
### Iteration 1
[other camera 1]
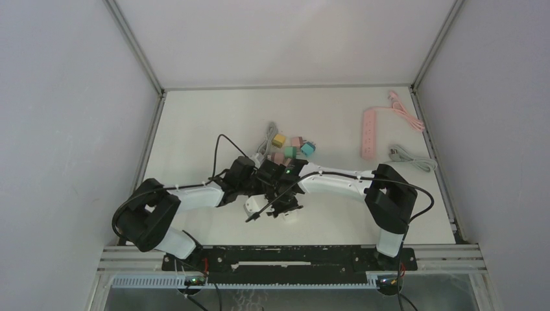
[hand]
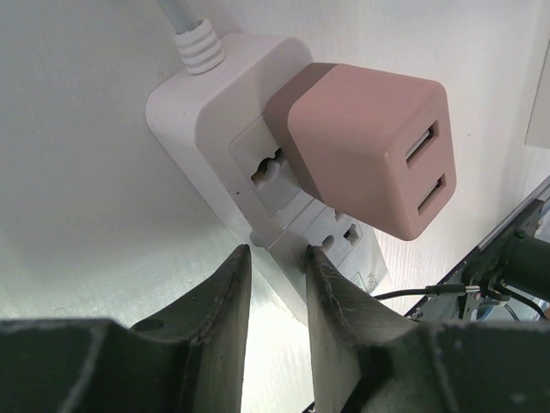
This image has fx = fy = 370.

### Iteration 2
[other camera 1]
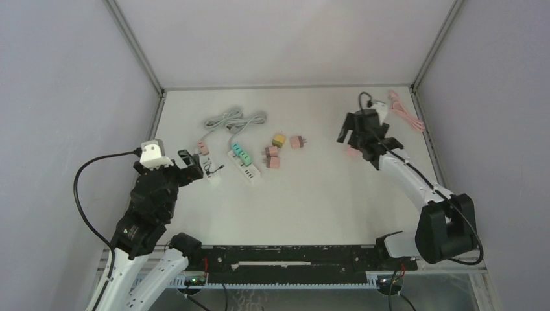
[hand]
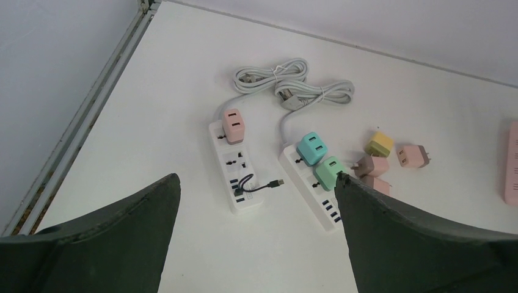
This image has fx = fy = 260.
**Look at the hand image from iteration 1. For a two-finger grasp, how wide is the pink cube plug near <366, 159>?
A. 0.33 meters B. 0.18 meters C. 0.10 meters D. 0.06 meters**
D

